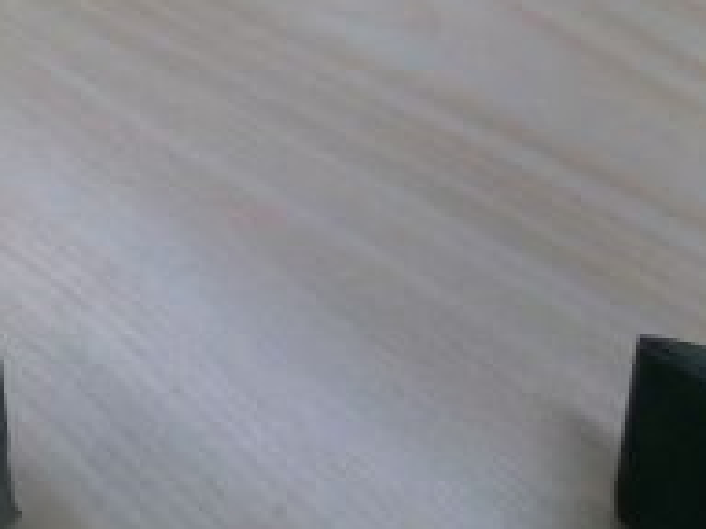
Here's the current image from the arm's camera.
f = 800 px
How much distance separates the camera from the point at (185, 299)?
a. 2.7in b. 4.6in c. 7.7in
b
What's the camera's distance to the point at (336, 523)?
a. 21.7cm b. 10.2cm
b
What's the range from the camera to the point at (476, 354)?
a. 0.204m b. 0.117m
b
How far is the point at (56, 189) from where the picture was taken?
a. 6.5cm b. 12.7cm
b
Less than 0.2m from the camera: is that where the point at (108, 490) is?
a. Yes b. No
a
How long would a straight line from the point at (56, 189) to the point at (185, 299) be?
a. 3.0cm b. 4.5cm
a
